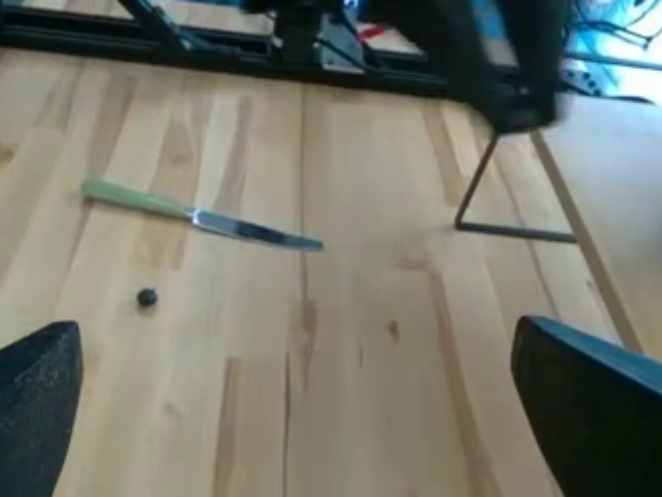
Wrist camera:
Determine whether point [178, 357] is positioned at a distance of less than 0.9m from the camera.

yes

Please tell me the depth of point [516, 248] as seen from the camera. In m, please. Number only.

0.622

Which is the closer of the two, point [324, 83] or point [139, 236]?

point [139, 236]

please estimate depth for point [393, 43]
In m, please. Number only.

0.856

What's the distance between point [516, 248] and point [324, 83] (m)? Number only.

0.307

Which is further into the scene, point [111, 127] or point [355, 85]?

point [355, 85]

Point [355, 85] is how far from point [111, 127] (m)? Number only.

0.295

